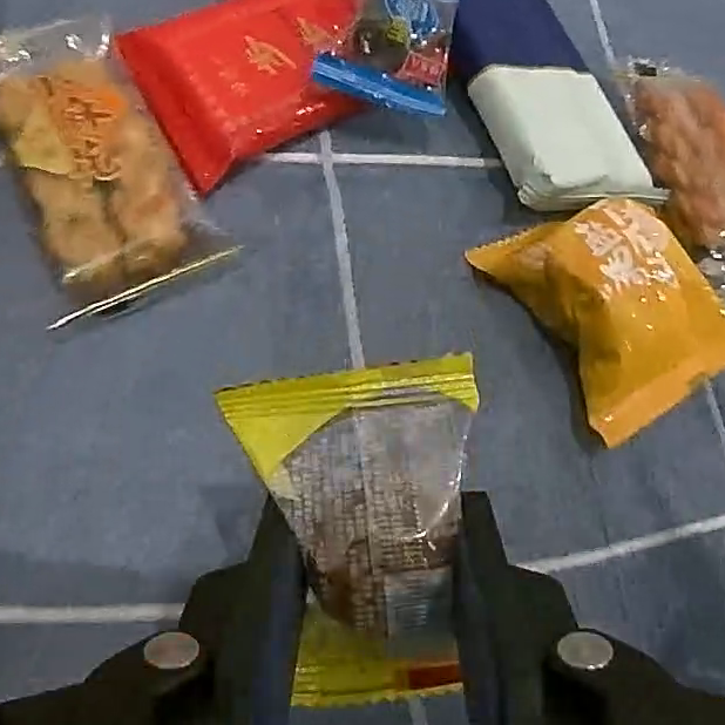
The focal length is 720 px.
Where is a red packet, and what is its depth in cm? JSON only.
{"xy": [223, 75], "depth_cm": 20.0}
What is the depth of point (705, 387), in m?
0.223
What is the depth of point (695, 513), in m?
0.205
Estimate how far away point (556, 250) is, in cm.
19.8
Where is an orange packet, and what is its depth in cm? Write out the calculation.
Location: (608, 282)
Edges: (552, 223), (683, 398)
Size in pixels = √((683 − 552)² + (398 − 223)²) = 219 px
Actual size ≈ 6.4 cm
Depth = focal length × actual size ÷ size in pixels = 720 × 6.4 ÷ 219 = 21.0 cm
